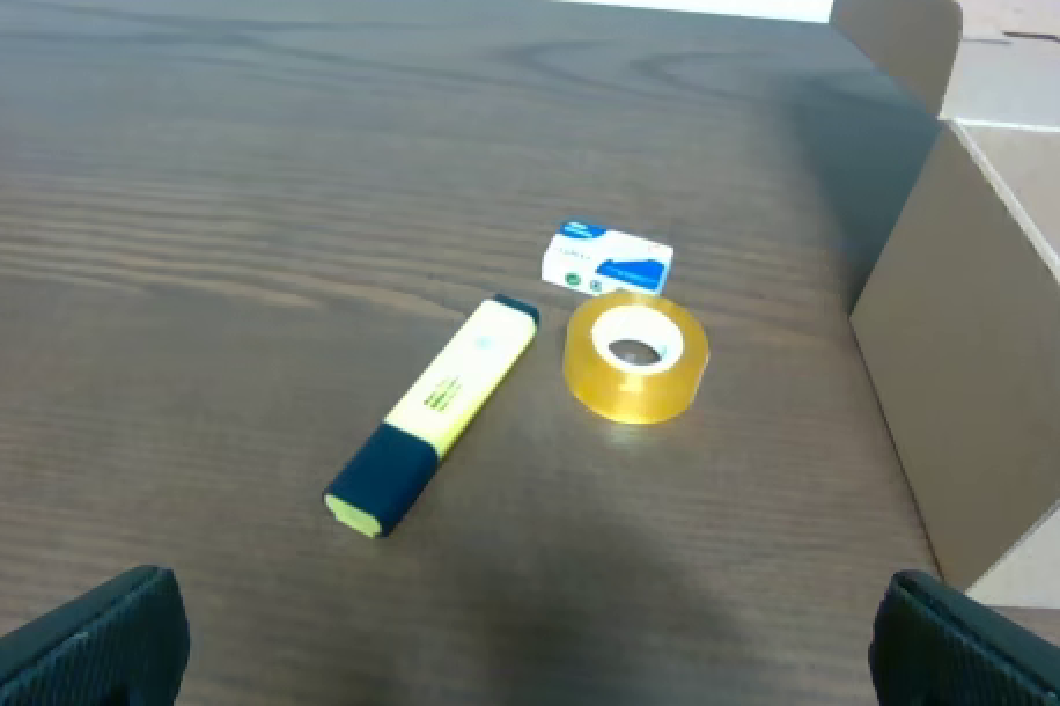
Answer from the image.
- width of the yellow roll in scene (cm): 5.4
- the yellow roll distance to camera (cm): 28.1
